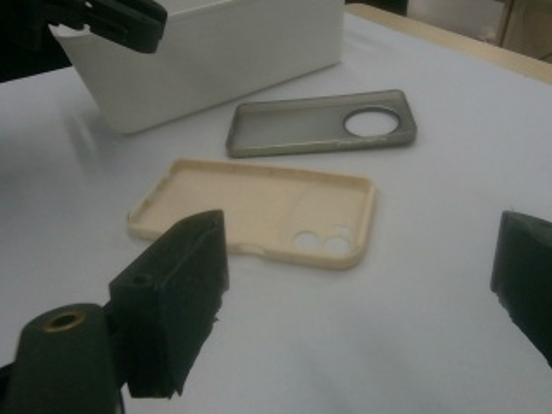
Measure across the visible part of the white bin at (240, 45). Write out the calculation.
Physical size ≈ 25.6 cm
Edges: (85, 81), (342, 19)
Size in the image = √((342 - 85)² + (81 - 19)²) = 264 px
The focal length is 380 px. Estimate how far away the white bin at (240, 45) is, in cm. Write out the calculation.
Depth = focal length · physical size / size in the image = 380 · 25.6 / 264 = 36.8 cm
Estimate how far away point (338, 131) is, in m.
0.341
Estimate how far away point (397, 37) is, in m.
0.496
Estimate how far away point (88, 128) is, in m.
0.368
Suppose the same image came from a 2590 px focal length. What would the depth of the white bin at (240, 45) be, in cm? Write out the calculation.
Depth = focal length · physical size / size in the image = 2590 · 25.6 / 264 = 251.2 cm
